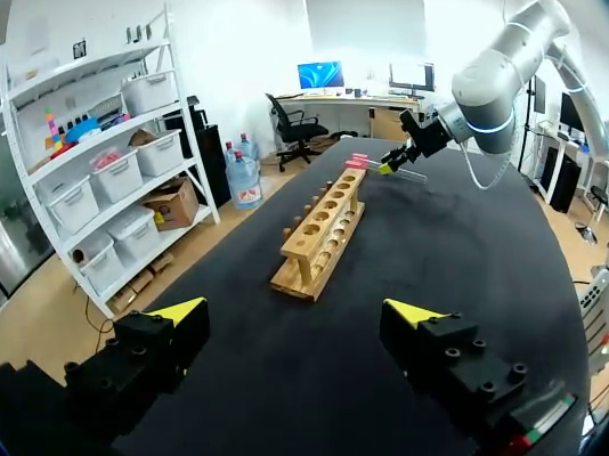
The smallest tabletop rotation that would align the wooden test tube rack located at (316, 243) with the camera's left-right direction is 63°.
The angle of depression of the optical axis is 36°.
